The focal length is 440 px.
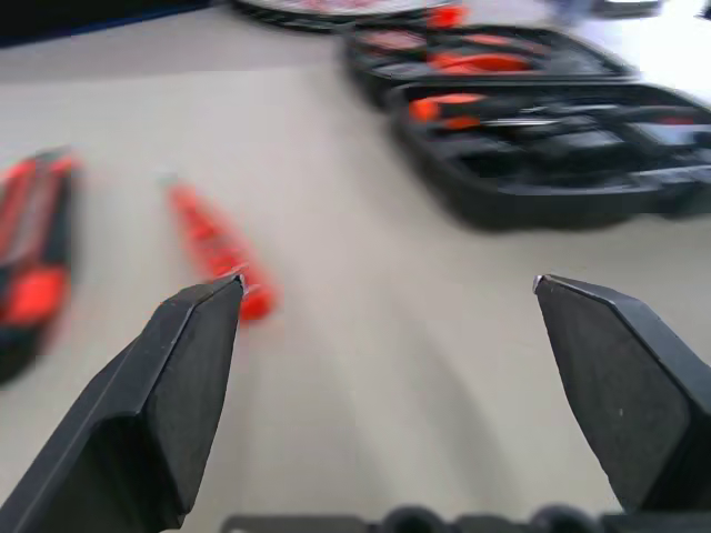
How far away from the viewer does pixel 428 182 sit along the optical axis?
0.728ft

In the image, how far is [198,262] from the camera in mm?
165

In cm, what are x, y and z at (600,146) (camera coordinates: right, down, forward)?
(12.6, -6.3, 22.5)

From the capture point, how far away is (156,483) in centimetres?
6.3

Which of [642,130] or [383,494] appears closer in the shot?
[383,494]

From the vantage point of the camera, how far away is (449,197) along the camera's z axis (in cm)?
20.7

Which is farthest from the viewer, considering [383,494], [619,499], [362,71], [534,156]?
[362,71]

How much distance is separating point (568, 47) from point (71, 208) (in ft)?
1.289

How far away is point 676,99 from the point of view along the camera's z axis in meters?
0.291

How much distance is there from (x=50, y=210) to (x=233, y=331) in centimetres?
12.4

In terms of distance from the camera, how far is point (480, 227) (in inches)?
7.92

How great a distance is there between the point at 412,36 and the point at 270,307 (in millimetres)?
296

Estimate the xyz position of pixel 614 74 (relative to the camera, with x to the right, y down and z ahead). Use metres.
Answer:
(0.191, -0.142, 0.321)

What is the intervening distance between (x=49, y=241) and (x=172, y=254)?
0.044 metres

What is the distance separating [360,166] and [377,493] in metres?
0.158

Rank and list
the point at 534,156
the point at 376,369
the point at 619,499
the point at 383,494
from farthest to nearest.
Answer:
the point at 534,156
the point at 376,369
the point at 383,494
the point at 619,499

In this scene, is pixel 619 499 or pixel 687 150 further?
pixel 687 150

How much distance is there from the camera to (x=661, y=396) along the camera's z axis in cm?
6.3

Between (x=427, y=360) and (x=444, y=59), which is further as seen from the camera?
(x=444, y=59)

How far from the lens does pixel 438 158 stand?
20.9cm

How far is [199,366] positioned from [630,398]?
7.1cm

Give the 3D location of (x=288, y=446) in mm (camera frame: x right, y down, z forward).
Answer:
(-19, 50, 122)

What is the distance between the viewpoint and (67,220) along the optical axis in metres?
0.171
